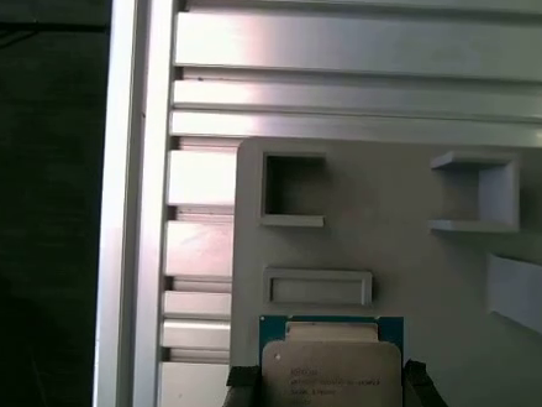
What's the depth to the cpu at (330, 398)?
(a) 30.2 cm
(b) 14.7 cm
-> (b) 14.7 cm
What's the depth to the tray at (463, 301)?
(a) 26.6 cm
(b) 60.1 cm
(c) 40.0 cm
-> (a) 26.6 cm
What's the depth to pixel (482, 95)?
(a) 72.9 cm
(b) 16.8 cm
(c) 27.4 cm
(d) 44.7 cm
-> (c) 27.4 cm
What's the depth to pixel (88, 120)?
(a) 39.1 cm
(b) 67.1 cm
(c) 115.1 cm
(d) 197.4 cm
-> (c) 115.1 cm
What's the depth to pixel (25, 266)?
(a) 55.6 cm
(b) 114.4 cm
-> (b) 114.4 cm
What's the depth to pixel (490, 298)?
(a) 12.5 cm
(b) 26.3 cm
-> (b) 26.3 cm
